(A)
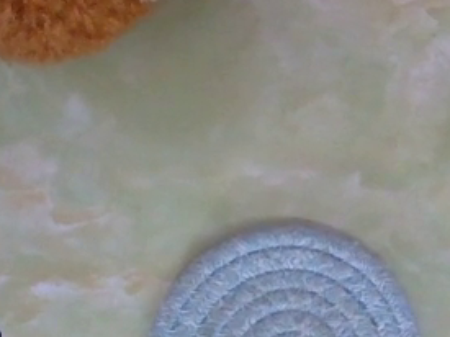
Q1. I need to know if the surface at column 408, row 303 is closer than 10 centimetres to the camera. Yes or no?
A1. no

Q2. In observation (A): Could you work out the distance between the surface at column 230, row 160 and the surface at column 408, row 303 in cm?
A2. ~9 centimetres

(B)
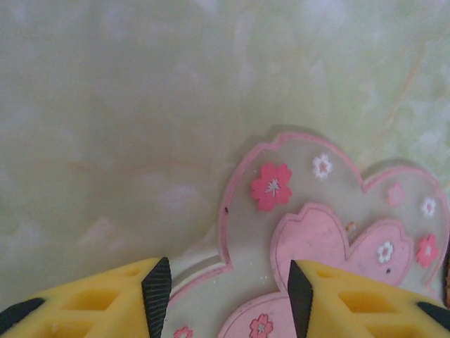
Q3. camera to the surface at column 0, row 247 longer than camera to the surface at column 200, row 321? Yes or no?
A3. no

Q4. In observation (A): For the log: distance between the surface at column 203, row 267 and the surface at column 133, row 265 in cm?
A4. It's about 3 centimetres.

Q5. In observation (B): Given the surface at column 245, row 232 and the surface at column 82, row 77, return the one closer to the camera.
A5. That's the surface at column 82, row 77.

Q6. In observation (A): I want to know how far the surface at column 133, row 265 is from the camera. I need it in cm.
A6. 25 centimetres, roughly.

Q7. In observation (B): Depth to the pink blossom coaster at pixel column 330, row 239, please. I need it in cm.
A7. I'd estimate 12 centimetres.

